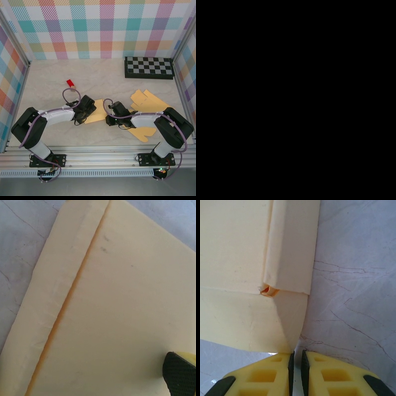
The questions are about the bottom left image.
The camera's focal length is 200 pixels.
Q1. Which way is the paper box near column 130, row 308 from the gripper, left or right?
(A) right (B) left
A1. (A) right

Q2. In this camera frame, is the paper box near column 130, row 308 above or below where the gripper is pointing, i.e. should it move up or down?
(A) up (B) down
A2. (A) up

